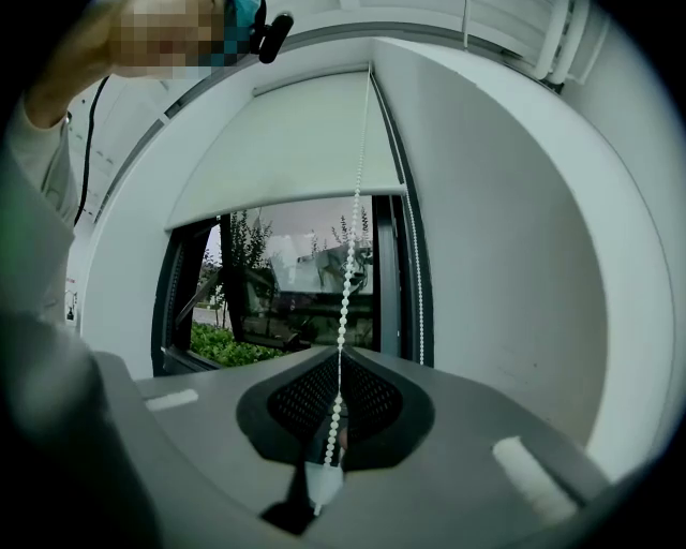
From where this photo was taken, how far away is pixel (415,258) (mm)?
roughly 255 mm

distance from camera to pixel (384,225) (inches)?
roughly 12.7 in

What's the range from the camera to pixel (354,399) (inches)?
roughly 3.4 in

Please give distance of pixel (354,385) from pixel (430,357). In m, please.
roughly 0.184 m

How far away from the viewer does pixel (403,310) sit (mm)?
roughly 278 mm

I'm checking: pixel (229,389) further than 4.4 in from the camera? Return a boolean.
false

